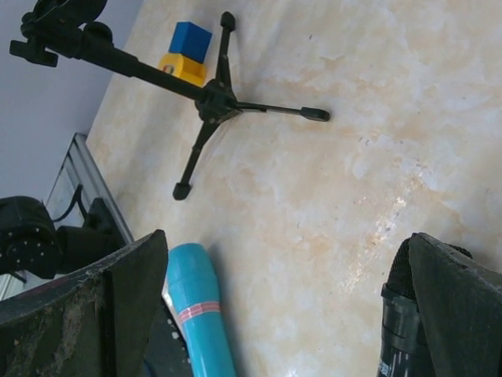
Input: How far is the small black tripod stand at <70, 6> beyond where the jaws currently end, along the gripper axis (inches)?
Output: The small black tripod stand at <70, 6> is 6.5 in ahead.
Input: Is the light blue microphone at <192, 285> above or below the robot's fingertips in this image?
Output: In the image, the light blue microphone at <192, 285> is below the robot's fingertips.
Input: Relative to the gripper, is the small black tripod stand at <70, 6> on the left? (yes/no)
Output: yes
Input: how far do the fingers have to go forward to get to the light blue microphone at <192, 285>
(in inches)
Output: About 3.3 in.
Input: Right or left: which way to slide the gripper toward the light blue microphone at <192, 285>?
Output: Confirmed: left.
